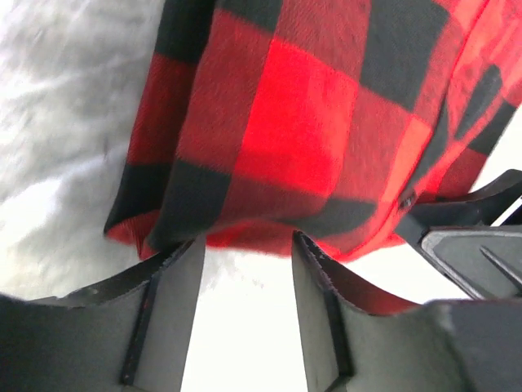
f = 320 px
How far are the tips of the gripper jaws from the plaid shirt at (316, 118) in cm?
about 6.7cm
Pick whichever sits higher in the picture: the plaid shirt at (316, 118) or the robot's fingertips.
the plaid shirt at (316, 118)
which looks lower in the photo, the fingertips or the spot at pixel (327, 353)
the spot at pixel (327, 353)
